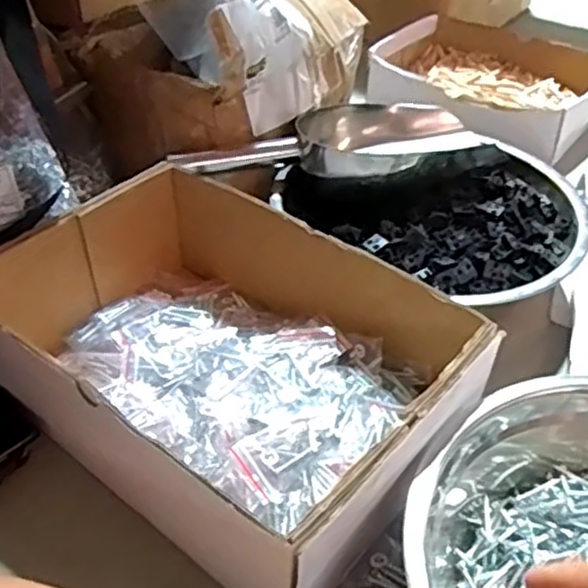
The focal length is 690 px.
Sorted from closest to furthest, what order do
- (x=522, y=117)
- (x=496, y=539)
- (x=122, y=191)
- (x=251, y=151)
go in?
(x=496, y=539) < (x=122, y=191) < (x=251, y=151) < (x=522, y=117)

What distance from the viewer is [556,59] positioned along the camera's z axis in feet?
2.724

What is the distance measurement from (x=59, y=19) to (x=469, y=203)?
1.258 feet

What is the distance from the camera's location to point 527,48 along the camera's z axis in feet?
2.760

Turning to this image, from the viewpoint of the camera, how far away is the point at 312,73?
0.589 meters

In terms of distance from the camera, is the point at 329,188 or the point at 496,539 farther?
the point at 329,188

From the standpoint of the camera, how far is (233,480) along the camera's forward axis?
1.338 ft

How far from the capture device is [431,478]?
0.368 meters

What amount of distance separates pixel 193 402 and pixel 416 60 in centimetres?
59.4

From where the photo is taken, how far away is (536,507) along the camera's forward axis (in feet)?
1.343

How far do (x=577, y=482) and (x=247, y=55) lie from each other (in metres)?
0.372

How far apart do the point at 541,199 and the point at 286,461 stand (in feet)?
1.125

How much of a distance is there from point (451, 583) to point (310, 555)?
0.106 metres

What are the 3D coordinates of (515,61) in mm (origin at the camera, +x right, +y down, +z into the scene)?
(268, -280, 854)

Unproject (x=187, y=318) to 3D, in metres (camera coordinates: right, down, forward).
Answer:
(-0.082, 0.019, 0.525)

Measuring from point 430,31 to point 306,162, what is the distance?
0.387 meters

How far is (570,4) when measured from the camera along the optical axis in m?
1.095

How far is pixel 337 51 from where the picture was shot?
611 millimetres

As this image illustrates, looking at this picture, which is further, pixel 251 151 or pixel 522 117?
pixel 522 117

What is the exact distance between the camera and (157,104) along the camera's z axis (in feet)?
1.835

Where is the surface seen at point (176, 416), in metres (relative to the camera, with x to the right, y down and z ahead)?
(-0.076, 0.079, 0.439)

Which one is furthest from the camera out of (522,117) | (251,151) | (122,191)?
(522,117)
